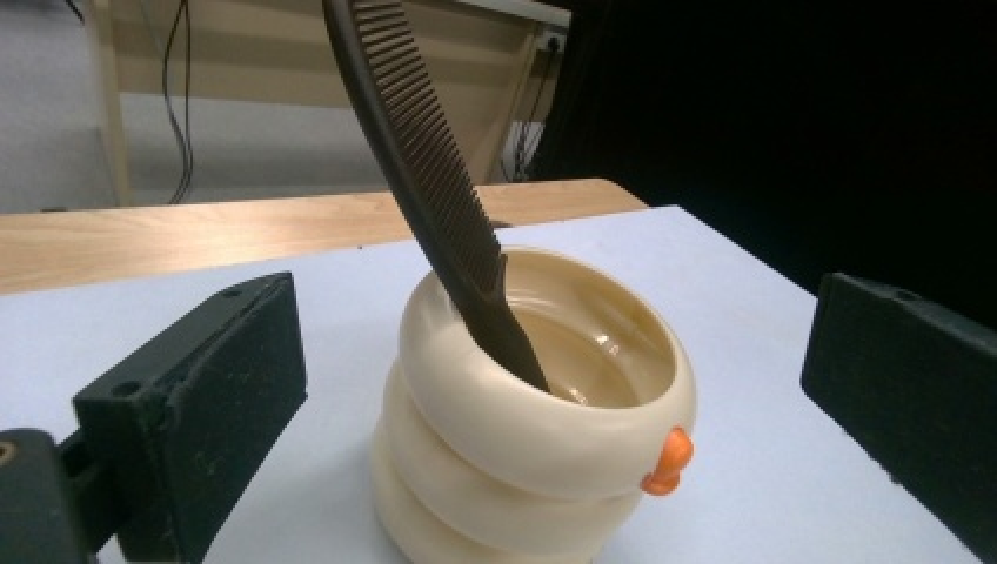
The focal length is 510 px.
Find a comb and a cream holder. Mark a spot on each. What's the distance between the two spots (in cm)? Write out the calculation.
Comb: pixel (426, 177), depth ~ 13.5 cm
Cream holder: pixel (530, 459), depth ~ 13.7 cm
Gap across the image ~ 8.0 cm
Depth gap = 13.7 - 13.5 = 0.2 cm
Straight-line distance = sqrt(gap across the image**2 + depth gap**2) = sqrt(8.0**2 + 0.2**2) = 8.0 cm
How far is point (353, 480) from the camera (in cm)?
20.5
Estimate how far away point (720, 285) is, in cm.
44.9
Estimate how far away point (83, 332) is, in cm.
22.4
